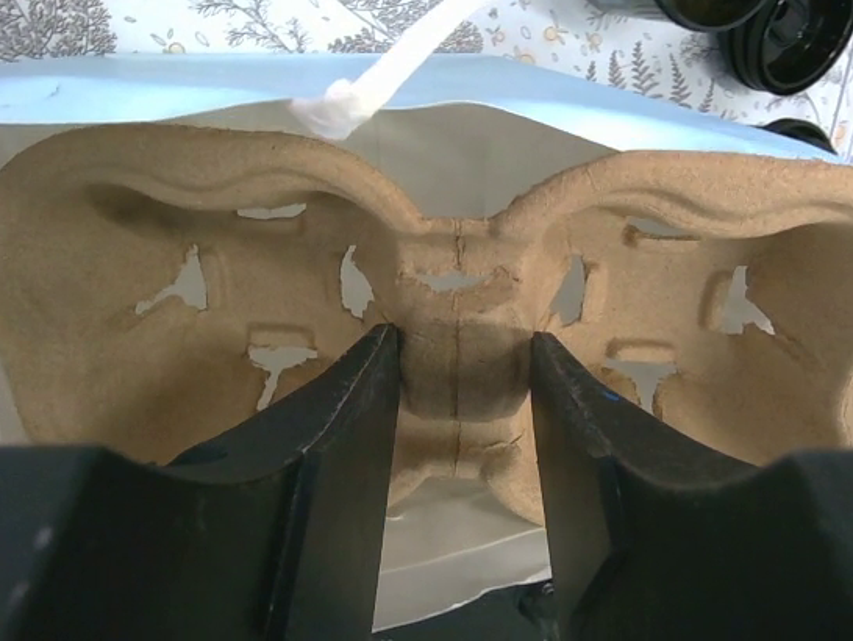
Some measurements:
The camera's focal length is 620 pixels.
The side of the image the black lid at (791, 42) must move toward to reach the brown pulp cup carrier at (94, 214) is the left.
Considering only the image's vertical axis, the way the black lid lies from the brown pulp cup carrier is up.
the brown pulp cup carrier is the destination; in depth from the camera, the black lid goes closer
